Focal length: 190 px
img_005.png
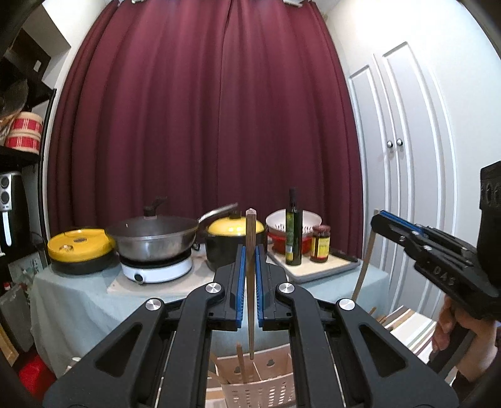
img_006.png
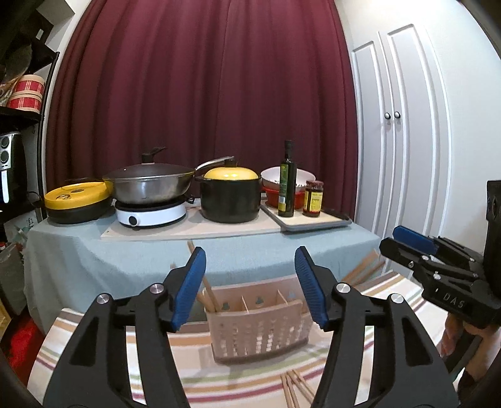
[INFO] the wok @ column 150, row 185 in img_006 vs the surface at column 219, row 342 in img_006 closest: the surface at column 219, row 342 in img_006
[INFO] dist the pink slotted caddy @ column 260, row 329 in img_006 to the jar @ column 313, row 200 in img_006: 50.9 cm
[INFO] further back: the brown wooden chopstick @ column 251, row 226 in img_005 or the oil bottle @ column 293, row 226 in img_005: the oil bottle
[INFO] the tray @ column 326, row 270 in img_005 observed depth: 57.6 cm
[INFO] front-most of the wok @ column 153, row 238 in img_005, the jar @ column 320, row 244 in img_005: the wok
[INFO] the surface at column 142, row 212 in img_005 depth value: 85.8 cm
